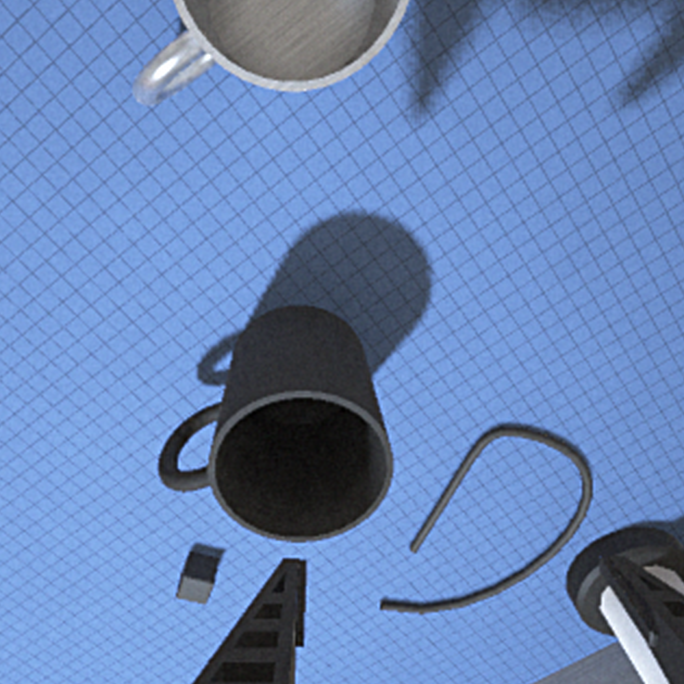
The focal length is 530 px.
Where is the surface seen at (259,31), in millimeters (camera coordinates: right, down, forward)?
(-39, -147, 236)

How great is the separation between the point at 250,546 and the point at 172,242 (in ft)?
0.731

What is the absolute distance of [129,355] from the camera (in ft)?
1.007

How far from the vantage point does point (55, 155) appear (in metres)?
0.254

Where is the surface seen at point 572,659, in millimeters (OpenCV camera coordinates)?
(184, 254, 461)

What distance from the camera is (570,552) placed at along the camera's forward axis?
408mm

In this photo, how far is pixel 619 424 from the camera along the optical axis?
0.361m

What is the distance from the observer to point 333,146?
26.6 centimetres

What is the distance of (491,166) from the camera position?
27.8 centimetres

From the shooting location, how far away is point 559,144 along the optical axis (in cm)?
27.6

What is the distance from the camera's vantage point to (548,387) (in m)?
0.343

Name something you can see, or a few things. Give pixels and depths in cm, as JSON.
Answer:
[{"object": "cube", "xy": [198, 578], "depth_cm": 36.0}]
